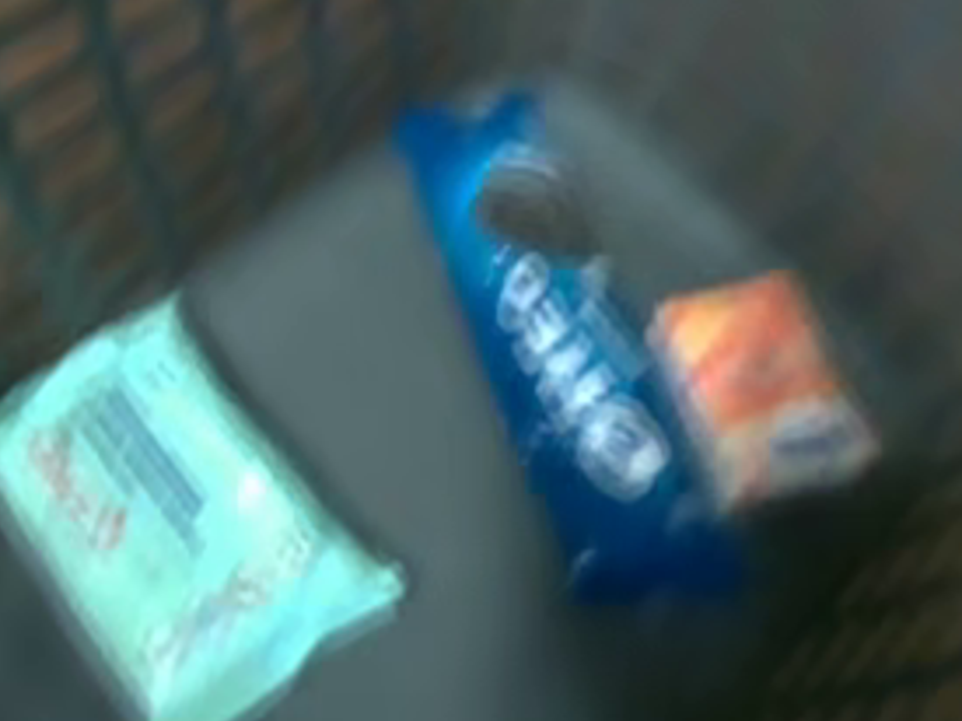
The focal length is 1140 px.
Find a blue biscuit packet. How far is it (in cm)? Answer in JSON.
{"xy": [648, 540], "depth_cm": 35.0}
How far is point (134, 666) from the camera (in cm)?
34.3
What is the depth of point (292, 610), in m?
0.353
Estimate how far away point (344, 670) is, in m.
0.347
